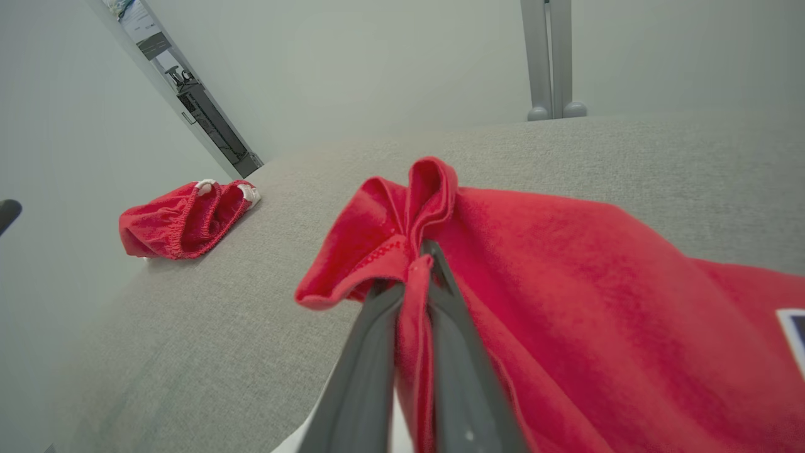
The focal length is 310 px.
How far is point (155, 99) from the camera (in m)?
0.743
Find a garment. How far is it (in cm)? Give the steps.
Location: (174, 227)
Endpoints: (125, 249), (257, 192)
Apparent size = √((257 − 125)² + (249 − 192)²) = 144 px
Actual size ≈ 16.9 cm
Depth = focal length × actual size ÷ apparent size = 310 × 16.9 ÷ 144 = 36.4 cm
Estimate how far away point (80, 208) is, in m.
0.648
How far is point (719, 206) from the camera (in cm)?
17.5
